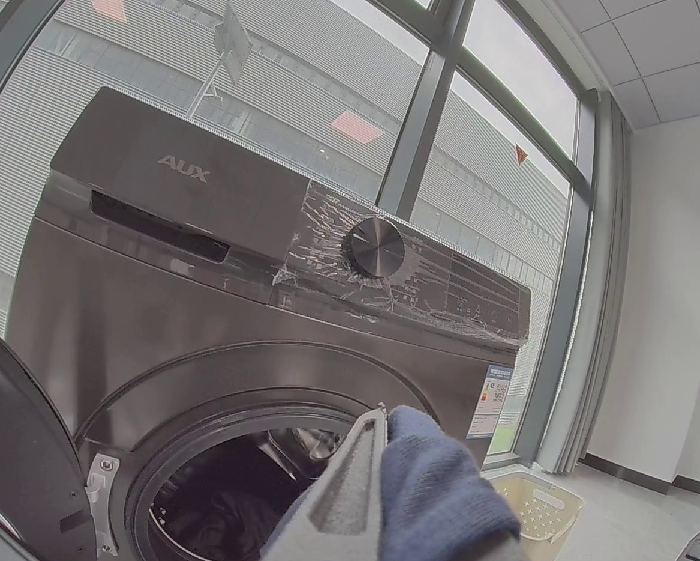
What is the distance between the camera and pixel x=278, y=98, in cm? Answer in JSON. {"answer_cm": 100}
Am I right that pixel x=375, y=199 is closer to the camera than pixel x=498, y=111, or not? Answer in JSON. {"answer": true}
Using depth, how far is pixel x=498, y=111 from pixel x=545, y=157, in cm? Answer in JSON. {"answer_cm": 50}
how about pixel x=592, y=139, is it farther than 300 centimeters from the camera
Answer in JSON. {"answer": false}
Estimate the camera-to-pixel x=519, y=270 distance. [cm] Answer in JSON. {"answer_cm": 164}
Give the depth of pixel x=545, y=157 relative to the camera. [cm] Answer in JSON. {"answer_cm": 166}
